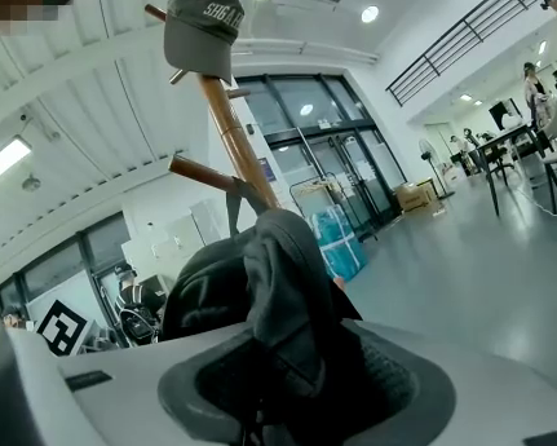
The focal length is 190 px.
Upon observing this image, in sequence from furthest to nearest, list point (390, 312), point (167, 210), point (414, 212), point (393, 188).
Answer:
1. point (393, 188)
2. point (414, 212)
3. point (167, 210)
4. point (390, 312)

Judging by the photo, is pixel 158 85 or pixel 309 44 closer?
pixel 158 85

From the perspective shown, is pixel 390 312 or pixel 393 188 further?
pixel 393 188

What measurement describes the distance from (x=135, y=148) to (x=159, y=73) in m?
1.10

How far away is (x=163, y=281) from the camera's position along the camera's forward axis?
1.96 meters

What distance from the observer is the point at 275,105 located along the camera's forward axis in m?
3.88

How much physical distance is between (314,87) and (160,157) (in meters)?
4.04

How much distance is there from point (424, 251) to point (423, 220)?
55.81 inches

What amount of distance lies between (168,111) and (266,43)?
3.13m

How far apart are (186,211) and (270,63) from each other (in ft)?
12.27

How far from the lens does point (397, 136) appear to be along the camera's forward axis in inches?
169.62

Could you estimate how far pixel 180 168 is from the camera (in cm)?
16.7

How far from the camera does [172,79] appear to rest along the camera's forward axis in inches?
12.51

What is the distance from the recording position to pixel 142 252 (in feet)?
6.65

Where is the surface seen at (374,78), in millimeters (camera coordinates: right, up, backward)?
(2789, 4478, -4690)

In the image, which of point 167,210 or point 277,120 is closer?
point 167,210

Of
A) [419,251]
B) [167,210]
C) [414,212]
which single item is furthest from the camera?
[414,212]

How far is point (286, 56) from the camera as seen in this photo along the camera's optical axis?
384.6 centimetres

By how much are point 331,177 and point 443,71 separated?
412.4cm

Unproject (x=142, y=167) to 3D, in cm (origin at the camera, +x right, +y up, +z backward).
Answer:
(-197.7, 79.1, -253.6)

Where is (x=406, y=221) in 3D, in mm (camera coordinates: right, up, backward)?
(2442, 27, -3252)

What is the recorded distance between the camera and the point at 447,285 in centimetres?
100.8

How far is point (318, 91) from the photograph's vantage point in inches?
171.95
